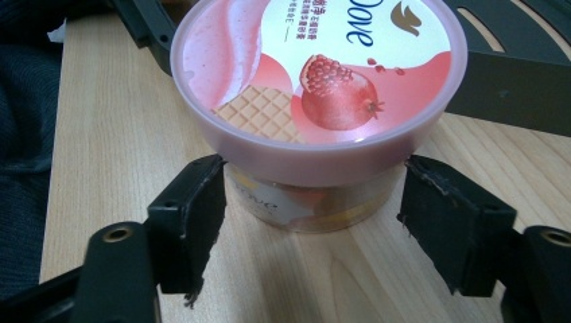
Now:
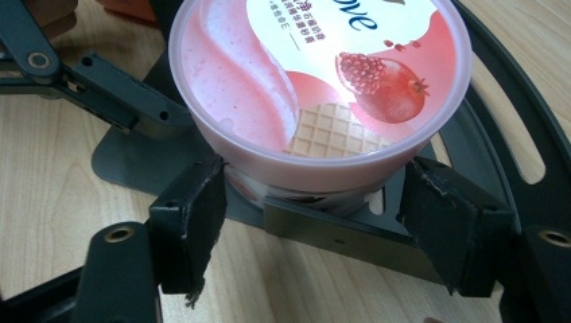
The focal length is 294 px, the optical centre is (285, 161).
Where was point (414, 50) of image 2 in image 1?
moved
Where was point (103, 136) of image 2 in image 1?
hidden
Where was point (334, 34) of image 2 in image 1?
moved
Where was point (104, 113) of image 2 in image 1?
moved
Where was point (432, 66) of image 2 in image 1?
moved
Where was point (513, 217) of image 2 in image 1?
on the gripper
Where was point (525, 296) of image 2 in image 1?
on the gripper
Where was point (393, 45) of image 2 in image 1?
moved
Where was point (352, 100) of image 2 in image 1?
moved
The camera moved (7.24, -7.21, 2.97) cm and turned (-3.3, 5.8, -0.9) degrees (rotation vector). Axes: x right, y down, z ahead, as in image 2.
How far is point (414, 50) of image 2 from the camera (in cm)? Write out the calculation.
In image 1: it moved, so can't triangulate
Estimated depth ≈ 7.9 cm
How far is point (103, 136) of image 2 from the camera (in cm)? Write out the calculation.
In image 1: hidden, so can't triangulate
Estimated depth ≈ 16.3 cm
